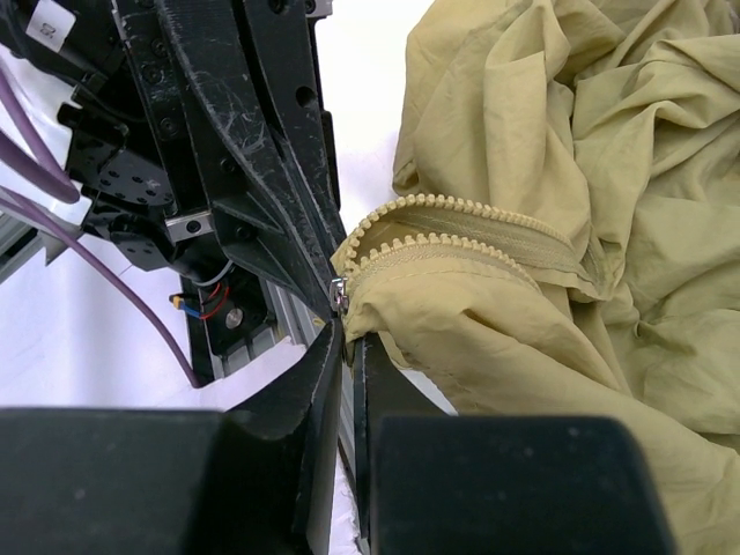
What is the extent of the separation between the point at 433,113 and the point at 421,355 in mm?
201

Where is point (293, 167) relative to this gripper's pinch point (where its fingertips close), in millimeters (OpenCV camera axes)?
(-21, -58, 9)

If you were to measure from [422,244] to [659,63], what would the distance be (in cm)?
19.7

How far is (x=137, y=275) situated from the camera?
54.7cm

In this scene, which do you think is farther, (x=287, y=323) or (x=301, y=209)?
(x=287, y=323)

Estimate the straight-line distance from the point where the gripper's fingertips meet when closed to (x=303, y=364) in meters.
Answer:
0.045

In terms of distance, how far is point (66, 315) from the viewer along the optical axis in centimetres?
59.4

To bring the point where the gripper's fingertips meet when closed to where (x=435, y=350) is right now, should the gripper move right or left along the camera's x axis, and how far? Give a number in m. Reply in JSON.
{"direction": "right", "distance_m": 0.025}

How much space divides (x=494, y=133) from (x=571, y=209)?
0.179ft

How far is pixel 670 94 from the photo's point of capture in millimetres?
233

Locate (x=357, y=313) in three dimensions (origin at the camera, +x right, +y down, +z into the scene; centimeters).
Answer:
(-0.4, 0.9, 13.2)

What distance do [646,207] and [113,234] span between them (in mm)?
357

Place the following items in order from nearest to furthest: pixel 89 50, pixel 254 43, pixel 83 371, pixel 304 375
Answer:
1. pixel 304 375
2. pixel 254 43
3. pixel 89 50
4. pixel 83 371

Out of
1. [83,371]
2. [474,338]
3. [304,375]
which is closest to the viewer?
[304,375]

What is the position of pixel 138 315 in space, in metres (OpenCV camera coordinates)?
(-0.264, 0.035, 0.513)

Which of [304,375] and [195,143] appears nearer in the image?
[304,375]

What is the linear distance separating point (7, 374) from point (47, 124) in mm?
524

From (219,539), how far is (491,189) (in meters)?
0.220

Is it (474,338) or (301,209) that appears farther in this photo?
(301,209)

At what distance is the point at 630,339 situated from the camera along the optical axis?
0.239 meters

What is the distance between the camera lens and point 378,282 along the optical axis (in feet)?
0.440

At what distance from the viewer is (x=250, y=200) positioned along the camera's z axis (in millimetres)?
184

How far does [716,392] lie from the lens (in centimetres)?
19.2

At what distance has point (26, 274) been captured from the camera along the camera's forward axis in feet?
2.327

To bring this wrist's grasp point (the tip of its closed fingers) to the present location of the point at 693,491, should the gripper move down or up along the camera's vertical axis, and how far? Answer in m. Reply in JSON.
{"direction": "down", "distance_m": 0.058}

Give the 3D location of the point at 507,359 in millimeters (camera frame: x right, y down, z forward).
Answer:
(41, 22, 135)

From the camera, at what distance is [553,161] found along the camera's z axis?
9.11 inches
